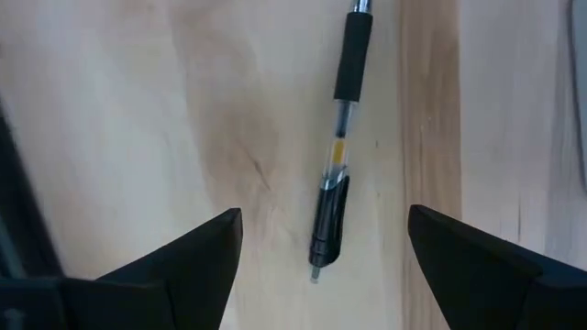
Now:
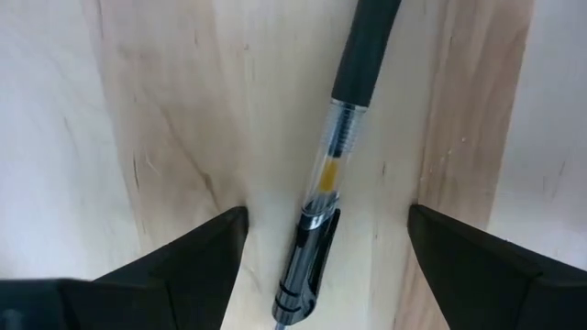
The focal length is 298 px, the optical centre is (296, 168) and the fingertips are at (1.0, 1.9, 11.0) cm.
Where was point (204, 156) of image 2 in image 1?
[253, 148]
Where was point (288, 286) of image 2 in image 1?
[318, 235]
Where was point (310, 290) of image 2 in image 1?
[335, 238]
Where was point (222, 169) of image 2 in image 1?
[267, 157]
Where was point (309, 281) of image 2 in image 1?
[333, 231]
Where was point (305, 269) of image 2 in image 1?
[329, 220]
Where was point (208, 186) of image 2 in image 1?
[258, 170]
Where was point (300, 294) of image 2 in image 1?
[327, 241]
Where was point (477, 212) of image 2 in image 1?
[449, 172]
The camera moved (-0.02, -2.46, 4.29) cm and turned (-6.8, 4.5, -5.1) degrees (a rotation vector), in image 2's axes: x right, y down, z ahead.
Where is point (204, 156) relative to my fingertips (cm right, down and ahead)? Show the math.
Match in image 1: (253, 148)
Lens distortion: small
With the camera's turn undone = (253, 148) rotated by (6.8, -4.5, 5.1) degrees = (232, 107)
Parallax in y = 107 − 156 = -49 px
Pixels from centre = 107 − 168 = -61 px
Depth = (focal length × move down − pixels from centre × move ahead) ÷ parallax = (298 × (-2.46) − (-61) × 4.29) ÷ (-49) = (-733.08 − (-261.69)) ÷ (-49) = -471.39 ÷ (-49) = 9.6 cm
Right of the camera = (x − centre x) × depth ÷ focal length = (204 − 296) × 9.6 ÷ 298 = -3.0 cm
Down from the camera = (y − centre y) × depth ÷ focal length = (156 − 168) × 9.6 ÷ 298 = -0.4 cm
From the fingertips = (right, down, depth) − fingertips = (-3.0, -0.4, 9.6) − (1.0, 1.9, 11.0) = (-4.0, -2.3, -1.4) cm
Between the fingers? no
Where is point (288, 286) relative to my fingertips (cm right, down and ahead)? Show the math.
Match in image 1: (318, 235)
Lens distortion: small
With the camera's turn undone = (318, 235) rotated by (6.8, -4.5, 5.1) degrees = (290, 199)
Parallax in y = 199 − 286 = -87 px
Pixels from centre = 199 − 168 = 31 px
Depth = (focal length × move down − pixels from centre × move ahead) ÷ parallax = (298 × (-2.46) − 31 × 4.29) ÷ (-87) = (-733.08 − 132.99) ÷ (-87) = -866.07 ÷ (-87) = 10.0 cm
Right of the camera = (x − centre x) × depth ÷ focal length = (288 − 296) × 10.0 ÷ 298 = -0.3 cm
Down from the camera = (y − centre y) × depth ÷ focal length = (286 − 168) × 10.0 ÷ 298 = 4.0 cm
From the fingertips = (right, down, depth) − fingertips = (-0.3, 4.0, 10.0) − (1.0, 1.9, 11.0) = (-1.3, 2.1, -1.0) cm
Between the fingers? maybe
